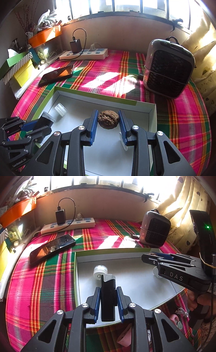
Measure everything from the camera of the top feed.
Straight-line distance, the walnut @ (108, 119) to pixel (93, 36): 0.476 m.
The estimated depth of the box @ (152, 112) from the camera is 0.138 m.
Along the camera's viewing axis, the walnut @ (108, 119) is 0.102 m out.
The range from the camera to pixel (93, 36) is 0.409 m.
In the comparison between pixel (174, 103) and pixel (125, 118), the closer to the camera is pixel (125, 118).
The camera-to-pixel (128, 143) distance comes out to 0.066 m.
